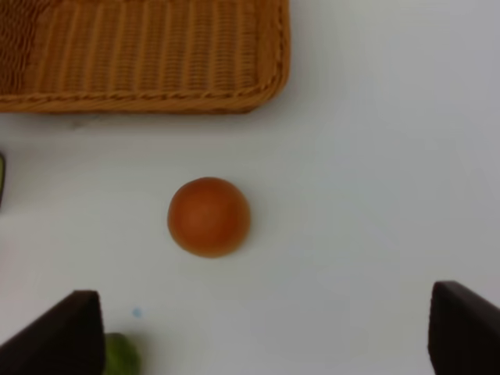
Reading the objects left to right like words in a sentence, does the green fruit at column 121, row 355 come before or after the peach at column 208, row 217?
before

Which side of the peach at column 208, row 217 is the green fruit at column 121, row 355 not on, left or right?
right

